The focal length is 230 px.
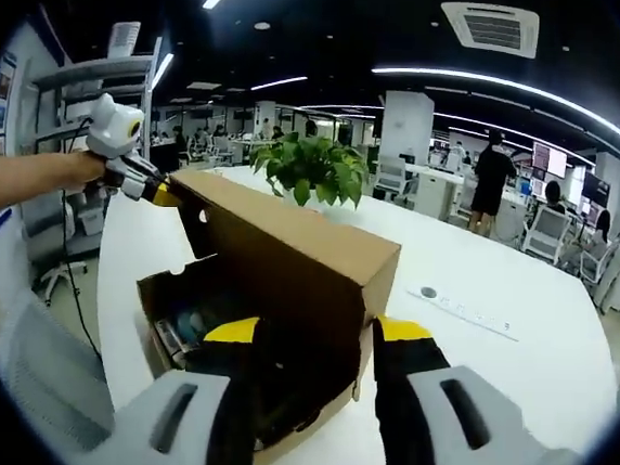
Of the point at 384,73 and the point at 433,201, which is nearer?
the point at 433,201

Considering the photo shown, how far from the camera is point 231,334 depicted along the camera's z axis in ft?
0.30

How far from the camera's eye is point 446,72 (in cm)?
266.5

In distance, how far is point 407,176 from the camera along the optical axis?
3.13m

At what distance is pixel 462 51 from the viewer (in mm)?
1925

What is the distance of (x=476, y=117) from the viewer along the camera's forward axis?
4.16 meters

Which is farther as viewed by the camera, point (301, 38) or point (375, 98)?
point (375, 98)

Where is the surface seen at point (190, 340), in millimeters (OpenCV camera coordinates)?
(-166, 152, 260)

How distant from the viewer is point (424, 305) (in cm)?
41.7

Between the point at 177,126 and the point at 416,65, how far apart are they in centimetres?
607.3

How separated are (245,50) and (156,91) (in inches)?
135.47

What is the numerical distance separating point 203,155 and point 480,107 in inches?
290.84

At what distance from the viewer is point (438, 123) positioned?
497.3 cm

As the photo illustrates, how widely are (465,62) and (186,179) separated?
412.8 centimetres

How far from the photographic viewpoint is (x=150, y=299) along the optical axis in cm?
28.5

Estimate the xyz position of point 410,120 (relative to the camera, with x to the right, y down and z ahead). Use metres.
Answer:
(2.445, -2.708, 4.714)

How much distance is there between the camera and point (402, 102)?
464.6 centimetres

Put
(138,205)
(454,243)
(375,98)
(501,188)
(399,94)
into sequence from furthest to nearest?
(375,98)
(399,94)
(501,188)
(138,205)
(454,243)

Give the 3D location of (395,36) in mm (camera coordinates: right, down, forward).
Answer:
(1211, -2805, 2197)

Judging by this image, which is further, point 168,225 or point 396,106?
point 396,106

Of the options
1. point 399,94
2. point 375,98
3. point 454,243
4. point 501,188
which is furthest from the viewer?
point 375,98

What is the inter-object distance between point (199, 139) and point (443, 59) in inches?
243.87

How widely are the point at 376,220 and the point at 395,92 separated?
5448mm
